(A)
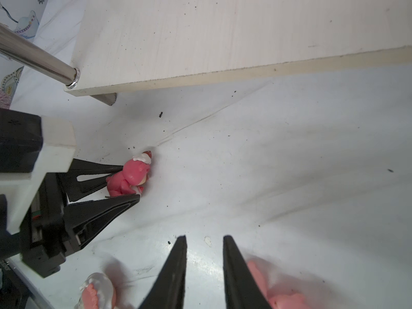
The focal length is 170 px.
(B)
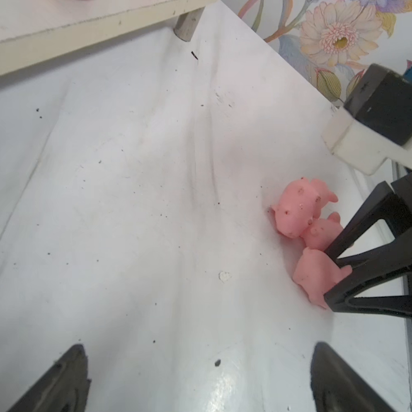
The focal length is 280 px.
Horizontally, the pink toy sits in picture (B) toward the right.
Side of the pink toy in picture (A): left.
